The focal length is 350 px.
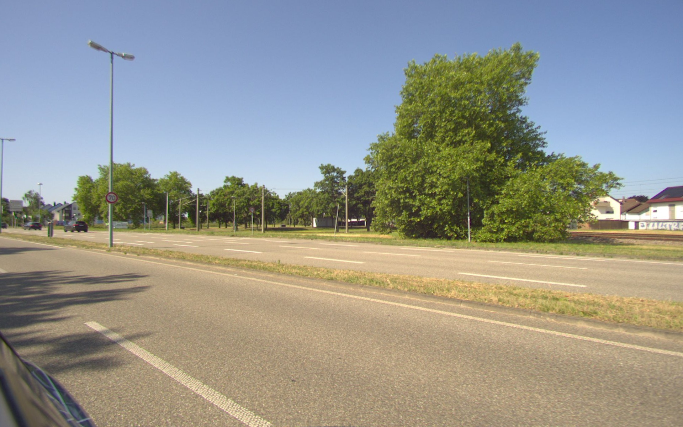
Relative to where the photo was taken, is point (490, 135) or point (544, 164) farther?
point (544, 164)

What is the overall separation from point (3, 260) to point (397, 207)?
77.2ft

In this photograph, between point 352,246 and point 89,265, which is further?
point 352,246

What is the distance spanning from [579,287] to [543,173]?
76.0 feet

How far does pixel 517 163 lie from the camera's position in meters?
29.8

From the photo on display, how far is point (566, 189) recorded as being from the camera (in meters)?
27.0

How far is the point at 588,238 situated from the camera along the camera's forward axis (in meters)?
40.8

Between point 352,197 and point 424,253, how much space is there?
48.4 metres

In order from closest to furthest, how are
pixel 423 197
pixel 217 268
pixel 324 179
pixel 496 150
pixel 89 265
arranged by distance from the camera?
1. pixel 217 268
2. pixel 89 265
3. pixel 423 197
4. pixel 496 150
5. pixel 324 179

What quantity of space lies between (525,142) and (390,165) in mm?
11483

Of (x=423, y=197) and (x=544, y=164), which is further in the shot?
(x=544, y=164)

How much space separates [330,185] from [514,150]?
3770cm

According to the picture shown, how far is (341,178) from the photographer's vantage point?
64.6m

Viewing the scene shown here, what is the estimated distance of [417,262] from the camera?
1363cm

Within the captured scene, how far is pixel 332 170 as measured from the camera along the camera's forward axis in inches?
2471

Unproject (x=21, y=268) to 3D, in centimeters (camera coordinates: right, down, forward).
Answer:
(-1009, 175, 1140)

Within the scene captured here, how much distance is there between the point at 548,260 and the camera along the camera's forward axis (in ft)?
47.6

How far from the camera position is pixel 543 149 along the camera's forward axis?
105 feet

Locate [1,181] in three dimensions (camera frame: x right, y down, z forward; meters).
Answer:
(-36.49, -3.26, 38.66)

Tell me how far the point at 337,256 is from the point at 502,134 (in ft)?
66.3

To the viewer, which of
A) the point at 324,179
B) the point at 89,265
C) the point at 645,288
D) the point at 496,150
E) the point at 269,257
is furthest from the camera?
the point at 324,179

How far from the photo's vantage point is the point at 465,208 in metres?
25.7

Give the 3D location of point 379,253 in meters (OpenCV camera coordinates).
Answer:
(2.16, 2.03, 17.93)
